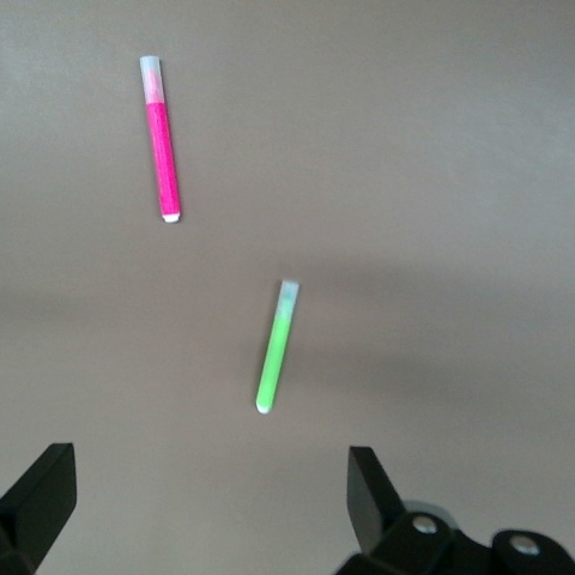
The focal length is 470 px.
If this photo were flipped left-to-right, would the green pen at [288, 294] be to the left or right of the magenta-pink pen at [150, 62]?
[a] left
[b] right
Answer: [a]
From the camera's view, if the gripper moved a little rightward, would the space between it and the green pen at [288, 294] get smaller or larger?
[a] larger
[b] smaller
Answer: [b]
Someone directly behind the camera, looking where it looks, wants to face the magenta-pink pen at [150, 62]. Should they turn right or left?
[a] right
[b] left
Answer: [b]
